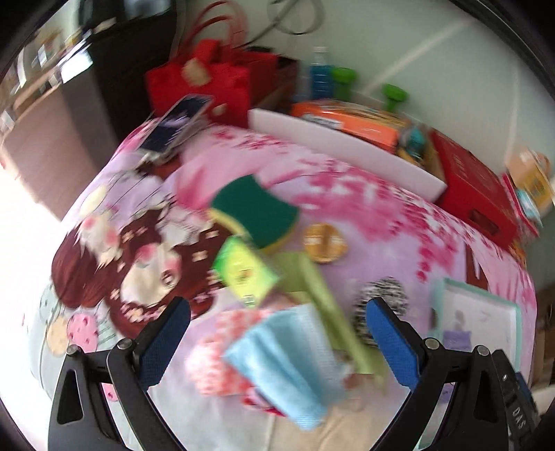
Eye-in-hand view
What's the difference between how far the orange package at [347, 121] is and how far the zebra-striped roll at [392, 289] is from the camera (mm)? A rough figure will do. Just the number.
150
What's the difference between how far the red bag at [201, 83] is and how far the green-yellow packet at [244, 267] is from the camera (mm)? A rough figure will do. Just the number.
146
What's the difference between how far the pink blanket at [364, 207] is and how far the blue cloth at [284, 364] is from the camera (mm)? A rough figure will do. Just the number.
170
What's the difference between how far the white board at [347, 149] is and how far the green cloth at [322, 295] is from the camera (mm)? A rough figure will do. Just the number.
157
